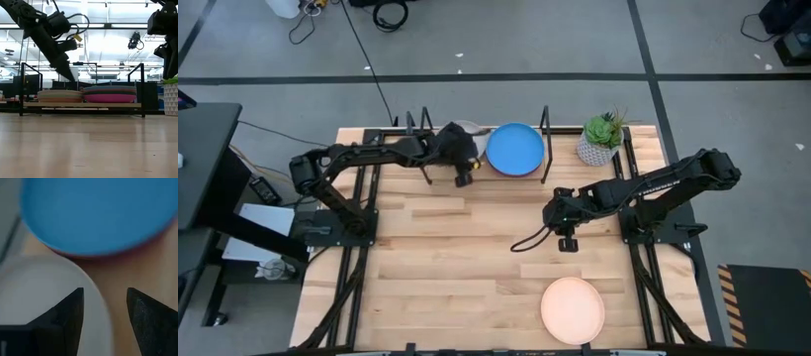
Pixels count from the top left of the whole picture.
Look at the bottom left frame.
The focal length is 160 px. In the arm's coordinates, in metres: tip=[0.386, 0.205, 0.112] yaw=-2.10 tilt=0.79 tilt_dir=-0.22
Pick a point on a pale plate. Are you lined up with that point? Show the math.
Pale plate: at (33, 302)
Spot straight below the gripper: (124, 312)
Offset right in the picture: about -0.098 m
Offset up in the picture: about 0.011 m
Picture right, in the arm's axes = (cos(yaw), sin(yaw)) = (cos(-2.10), sin(-2.10)) = (-0.505, -0.863)
Picture up, in the arm's axes = (-sin(yaw), cos(yaw)) = (0.863, -0.505)
Move = offset right * picture right + offset up * picture up = -0.098 * (-0.505, -0.863) + 0.011 * (0.863, -0.505) = (0.059, 0.079) m
Goal = tip + move = (0.386, 0.205) + (0.059, 0.079) = (0.445, 0.284) m
Distance to move = sqrt(0.059^2 + 0.079^2) = 0.099 m
Lined up (within 0.02 m)? 0.099 >= 0.02, so no
